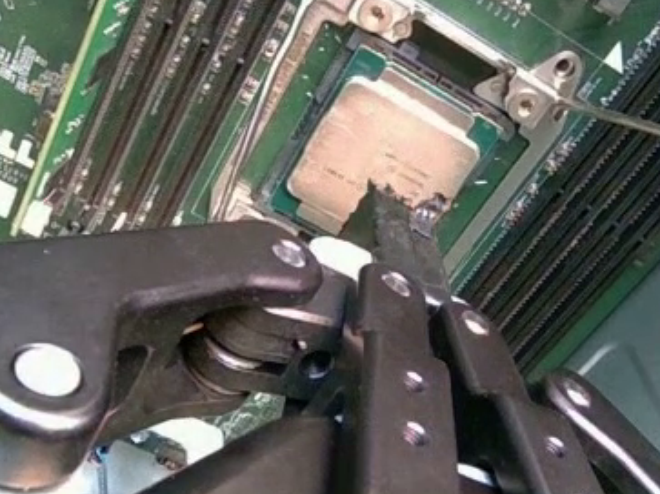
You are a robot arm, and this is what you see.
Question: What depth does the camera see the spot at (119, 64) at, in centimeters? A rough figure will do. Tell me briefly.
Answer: The camera is separated from the spot at (119, 64) by 19 centimeters.

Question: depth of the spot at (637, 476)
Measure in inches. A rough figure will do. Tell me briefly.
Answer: The camera is separated from the spot at (637, 476) by 4 inches.

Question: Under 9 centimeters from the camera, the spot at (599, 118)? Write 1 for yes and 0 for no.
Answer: 0

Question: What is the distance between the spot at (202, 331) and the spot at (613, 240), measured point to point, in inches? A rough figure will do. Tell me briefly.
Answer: Taking depth into account, the spot at (202, 331) and the spot at (613, 240) are 6 inches apart.

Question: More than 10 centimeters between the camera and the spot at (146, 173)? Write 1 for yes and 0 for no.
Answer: 1

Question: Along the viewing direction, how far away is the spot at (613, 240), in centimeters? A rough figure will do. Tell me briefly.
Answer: The spot at (613, 240) has a depth from the camera of 21 centimeters.

